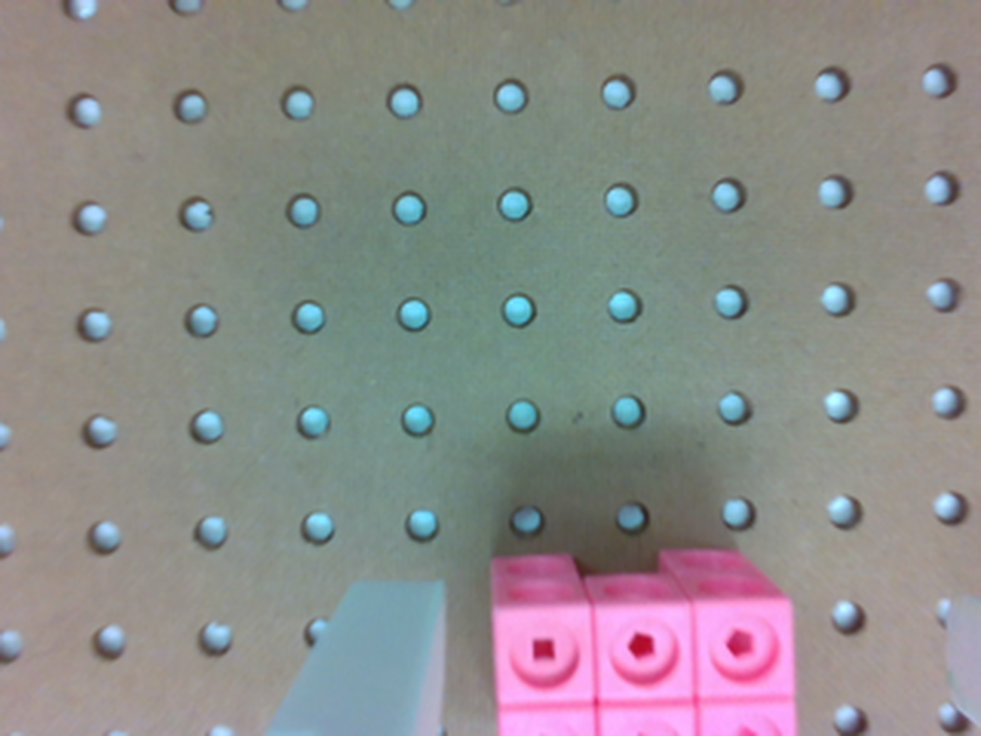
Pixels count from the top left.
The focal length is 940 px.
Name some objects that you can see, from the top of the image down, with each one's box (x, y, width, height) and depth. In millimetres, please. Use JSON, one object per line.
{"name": "pink plastic block", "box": [659, 549, 104, 28], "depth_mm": 214}
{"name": "pink plastic block", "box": [662, 552, 135, 147], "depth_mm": 184}
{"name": "pink plastic block", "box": [490, 555, 89, 25], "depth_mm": 217}
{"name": "pink plastic block", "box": [490, 558, 105, 147], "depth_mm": 184}
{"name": "pink plastic block", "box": [586, 573, 110, 129], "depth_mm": 183}

